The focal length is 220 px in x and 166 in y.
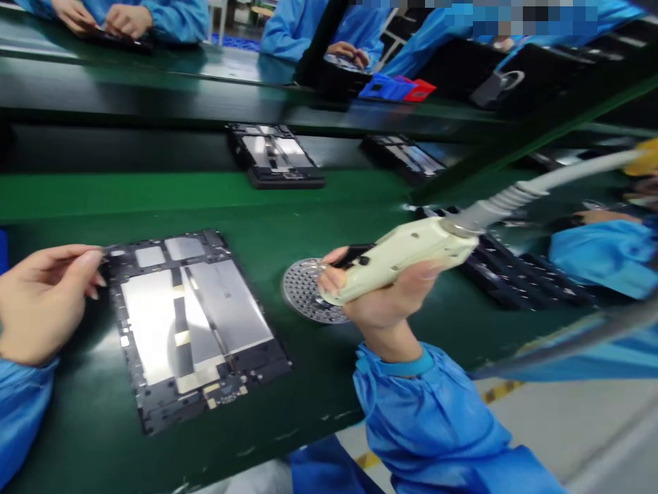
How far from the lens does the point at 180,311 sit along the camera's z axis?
8.08 inches

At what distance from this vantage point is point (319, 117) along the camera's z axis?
849mm

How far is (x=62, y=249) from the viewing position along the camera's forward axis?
12.7 centimetres

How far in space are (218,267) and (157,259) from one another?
0.08 m

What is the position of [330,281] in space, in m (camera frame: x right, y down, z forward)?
(-0.002, 0.044, 0.232)

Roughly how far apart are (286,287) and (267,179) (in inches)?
10.63

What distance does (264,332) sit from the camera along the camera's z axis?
0.24 meters

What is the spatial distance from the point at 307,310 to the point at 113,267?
25.0 cm

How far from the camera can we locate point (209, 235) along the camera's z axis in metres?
0.27

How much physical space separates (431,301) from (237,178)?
425mm

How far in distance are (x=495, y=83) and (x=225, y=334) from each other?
174.4cm

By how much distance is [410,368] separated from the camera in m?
0.25

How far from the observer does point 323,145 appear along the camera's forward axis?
2.160 ft

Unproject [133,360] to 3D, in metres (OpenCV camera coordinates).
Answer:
(-0.177, 0.145, 0.160)

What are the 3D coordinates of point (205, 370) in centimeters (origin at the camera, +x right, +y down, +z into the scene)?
(-11.4, 16.0, 18.9)

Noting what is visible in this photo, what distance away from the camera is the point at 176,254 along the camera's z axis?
0.763ft

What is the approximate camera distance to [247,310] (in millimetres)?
243

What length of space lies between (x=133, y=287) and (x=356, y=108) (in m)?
1.07
